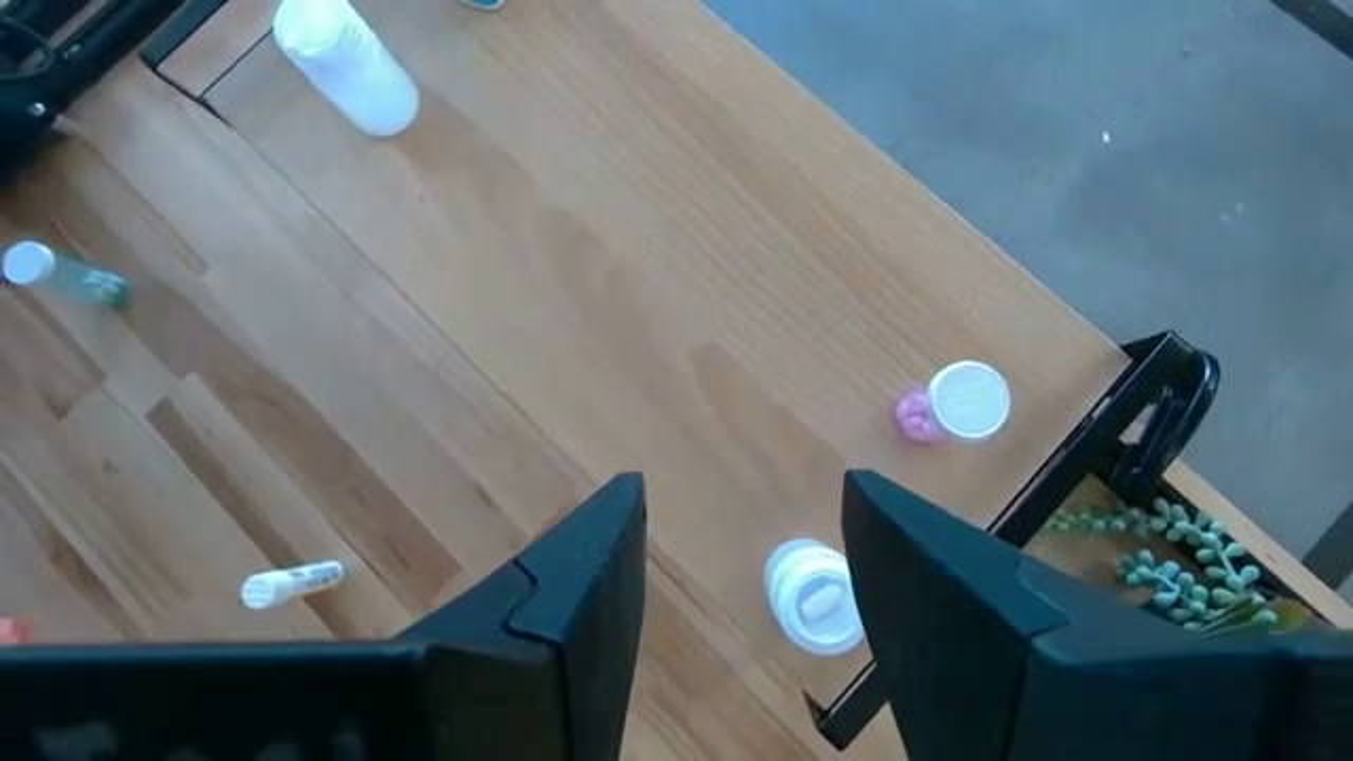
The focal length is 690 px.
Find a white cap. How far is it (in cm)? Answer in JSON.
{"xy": [969, 392], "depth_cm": 23.0}
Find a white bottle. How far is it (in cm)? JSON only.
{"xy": [269, 588], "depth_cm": 36.8}
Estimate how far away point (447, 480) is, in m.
0.445
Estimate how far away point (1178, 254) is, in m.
1.304
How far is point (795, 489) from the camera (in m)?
0.289
